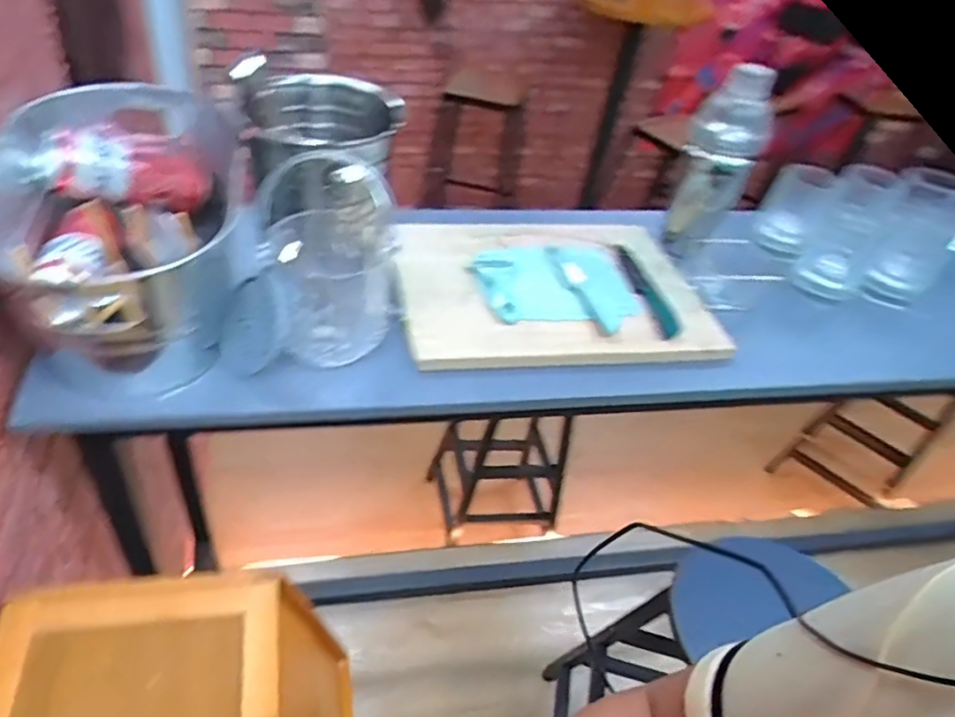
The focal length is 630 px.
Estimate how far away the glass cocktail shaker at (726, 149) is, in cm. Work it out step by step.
Edge pixels: (763, 64), (669, 252)
Physical span ≈ 28.6 cm
Span in pixels = √((763 - 669)² + (252 - 64)²) = 210 px
Depth = focal length · physical span / span in pixels = 630 · 28.6 / 210 = 85.8 cm
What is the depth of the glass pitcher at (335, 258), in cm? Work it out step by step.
Edge pixels: (316, 151), (355, 362)
Physical span ≈ 22.0 cm
Span in pixels = √((355 - 316)² + (362 - 151)²) = 215 px
Depth = focal length · physical span / span in pixels = 630 · 22.0 / 215 = 64.5 cm
